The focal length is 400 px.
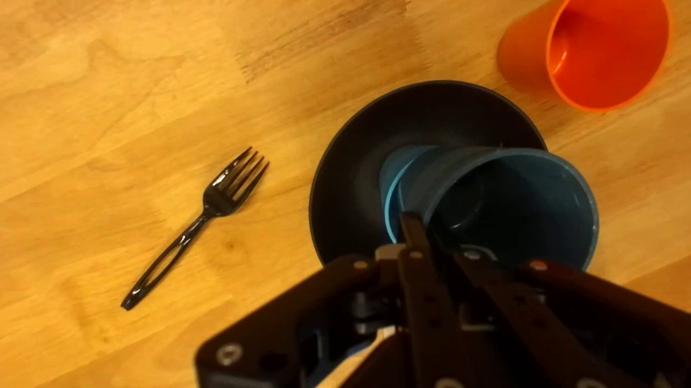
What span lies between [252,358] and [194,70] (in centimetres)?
26.2

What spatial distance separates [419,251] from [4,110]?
32.6cm

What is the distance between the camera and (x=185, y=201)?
32.1 cm

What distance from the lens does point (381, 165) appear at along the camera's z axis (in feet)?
1.020

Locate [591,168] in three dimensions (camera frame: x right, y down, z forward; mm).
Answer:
(212, -24, 343)

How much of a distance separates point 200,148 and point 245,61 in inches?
2.99

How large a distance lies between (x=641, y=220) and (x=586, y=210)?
10.20 inches

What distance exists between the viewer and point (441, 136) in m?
0.311

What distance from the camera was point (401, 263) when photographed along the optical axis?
0.122 meters

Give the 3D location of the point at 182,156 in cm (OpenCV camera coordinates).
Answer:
(-12.8, -3.2, 31.0)

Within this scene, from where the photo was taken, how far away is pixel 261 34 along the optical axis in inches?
11.41

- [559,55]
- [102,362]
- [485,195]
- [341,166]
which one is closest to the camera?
[485,195]

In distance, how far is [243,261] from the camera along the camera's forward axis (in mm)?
341

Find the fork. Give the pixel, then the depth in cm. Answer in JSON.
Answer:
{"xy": [208, 213], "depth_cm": 31.4}

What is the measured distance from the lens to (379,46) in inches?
11.80

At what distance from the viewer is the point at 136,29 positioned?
282mm

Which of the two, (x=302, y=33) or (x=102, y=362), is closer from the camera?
(x=302, y=33)

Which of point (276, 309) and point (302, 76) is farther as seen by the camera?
point (302, 76)
